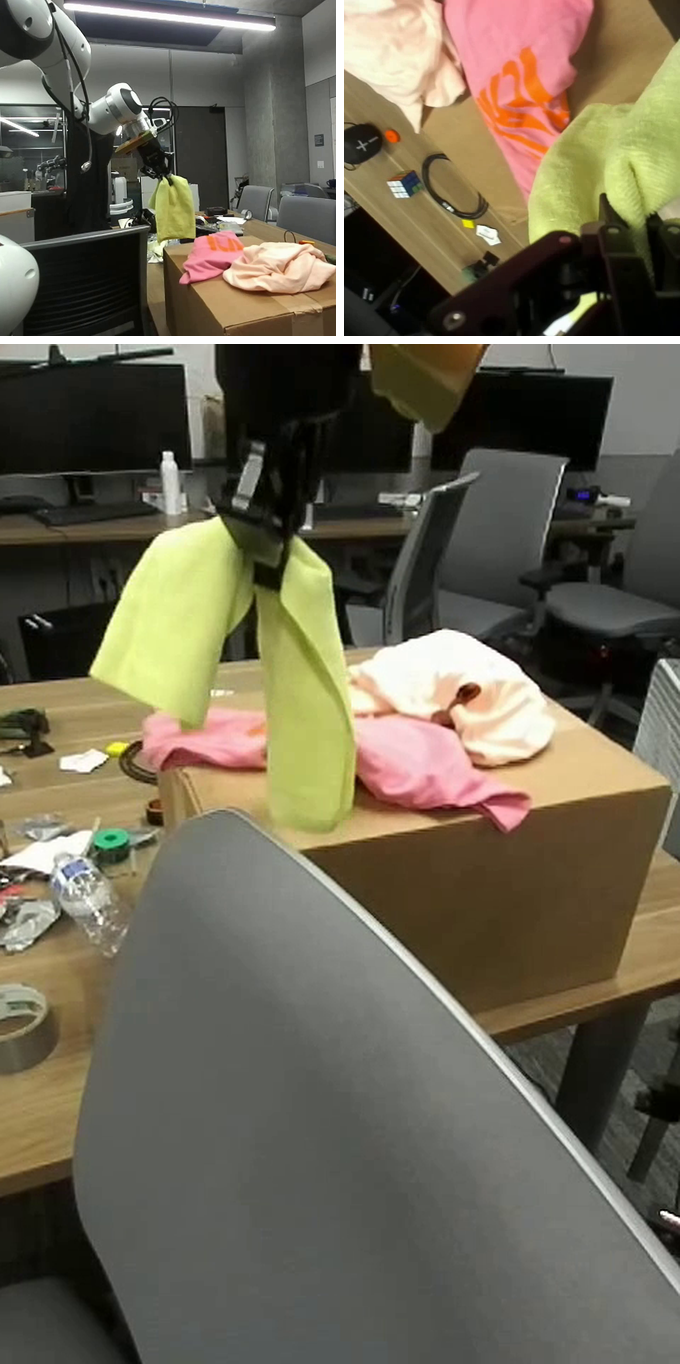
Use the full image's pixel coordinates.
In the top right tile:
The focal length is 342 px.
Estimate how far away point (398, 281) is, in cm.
233.0
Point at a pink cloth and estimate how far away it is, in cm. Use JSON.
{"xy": [523, 37], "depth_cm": 34.5}
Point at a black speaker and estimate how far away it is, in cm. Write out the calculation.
Location: (356, 144)
Endpoints: (345, 128), (365, 161)
Size in the image = √((365 - 345)² + (161 - 128)²) = 39 px
Physical size ≈ 9.8 cm
Depth = focal length · physical size / size in the image = 342 · 9.8 / 39 = 85.9 cm
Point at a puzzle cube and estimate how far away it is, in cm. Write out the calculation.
Location: (405, 184)
Endpoints: (391, 192), (418, 177)
Size in the image = √((418 - 391)² + (192 - 177)²) = 31 px
Physical size ≈ 8.7 cm
Depth = focal length · physical size / size in the image = 342 · 8.7 / 31 = 96.0 cm
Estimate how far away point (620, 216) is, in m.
0.14
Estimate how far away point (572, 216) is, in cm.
17.5
